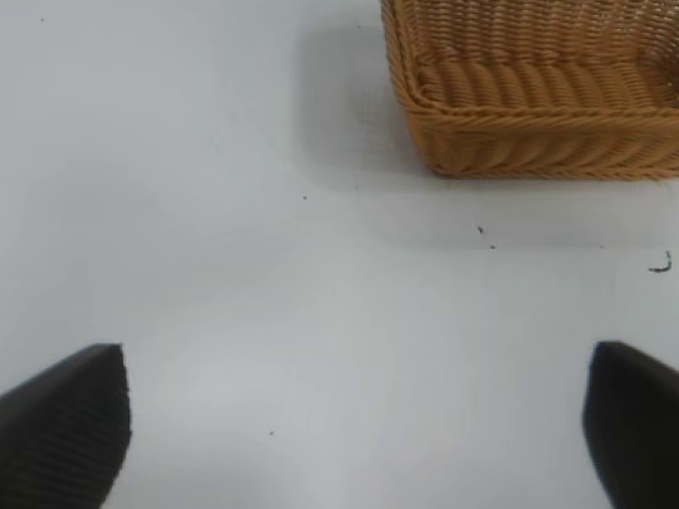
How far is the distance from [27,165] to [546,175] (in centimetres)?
35.3

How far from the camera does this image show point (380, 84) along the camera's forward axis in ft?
1.674

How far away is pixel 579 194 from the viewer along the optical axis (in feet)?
1.441

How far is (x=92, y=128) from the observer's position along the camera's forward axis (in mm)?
473

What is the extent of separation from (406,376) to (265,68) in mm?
286

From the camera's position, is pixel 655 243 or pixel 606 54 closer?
pixel 655 243

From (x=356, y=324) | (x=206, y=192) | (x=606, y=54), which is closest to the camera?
(x=356, y=324)

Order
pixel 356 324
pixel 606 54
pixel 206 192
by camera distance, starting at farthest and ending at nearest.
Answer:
pixel 606 54 → pixel 206 192 → pixel 356 324

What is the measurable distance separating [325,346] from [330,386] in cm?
2.5

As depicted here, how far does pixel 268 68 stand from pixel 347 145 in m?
0.107

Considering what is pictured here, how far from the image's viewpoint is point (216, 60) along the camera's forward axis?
52.3cm

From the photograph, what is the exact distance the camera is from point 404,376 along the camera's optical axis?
0.358m

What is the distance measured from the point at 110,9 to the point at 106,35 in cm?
3.5

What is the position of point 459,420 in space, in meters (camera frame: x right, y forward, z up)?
(0.064, 0.343, -0.088)

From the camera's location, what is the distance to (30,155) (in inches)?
18.02

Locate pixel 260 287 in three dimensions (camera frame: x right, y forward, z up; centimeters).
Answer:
(-4.7, 39.3, -2.0)

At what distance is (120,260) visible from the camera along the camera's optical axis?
0.404m

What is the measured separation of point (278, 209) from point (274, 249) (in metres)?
0.034

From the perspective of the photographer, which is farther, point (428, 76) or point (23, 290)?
point (428, 76)

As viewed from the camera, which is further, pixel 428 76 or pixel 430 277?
pixel 428 76

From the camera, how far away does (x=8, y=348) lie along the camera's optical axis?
0.367 m

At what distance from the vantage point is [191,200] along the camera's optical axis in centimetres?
43.4

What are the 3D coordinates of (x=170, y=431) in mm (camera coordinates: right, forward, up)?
(-87, 339, -91)
